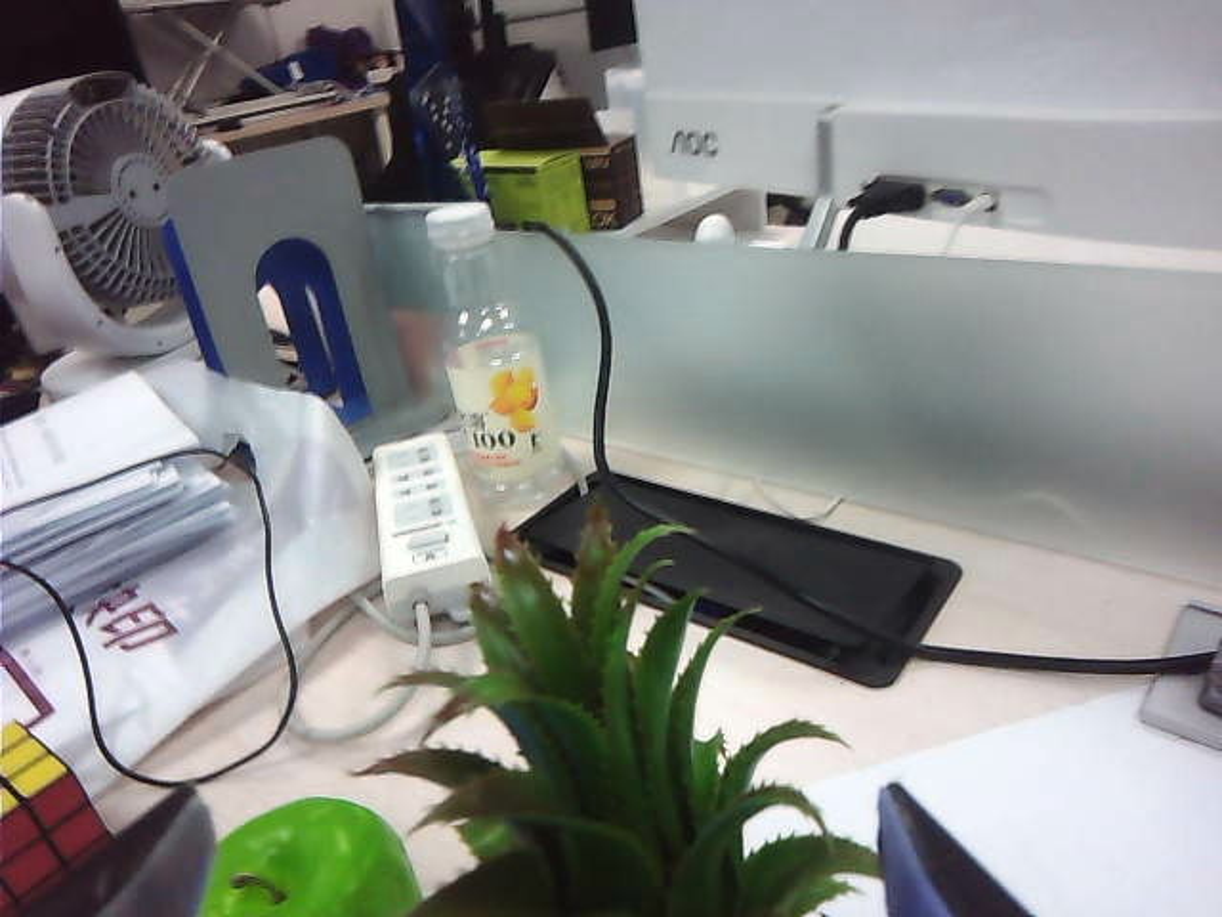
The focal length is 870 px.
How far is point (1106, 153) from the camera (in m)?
0.51
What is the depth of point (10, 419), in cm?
77.8
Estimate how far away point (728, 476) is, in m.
0.61
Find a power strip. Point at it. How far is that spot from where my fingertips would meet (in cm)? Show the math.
Where the fingertips would meet: at (540, 793), depth ≈ 9.6 cm
Power strip: at (430, 549), depth ≈ 49.2 cm
Ahead = object depth - fingertip depth = 49.2 - 9.6 = 39.6 cm
Right of the fingertips ≈ -10.0 cm
Down from the fingertips ≈ 1.6 cm
Distance = √(ahead² + right² + down²) = √(39.6² + (-10.0)² + 1.6²) = 40.9 cm
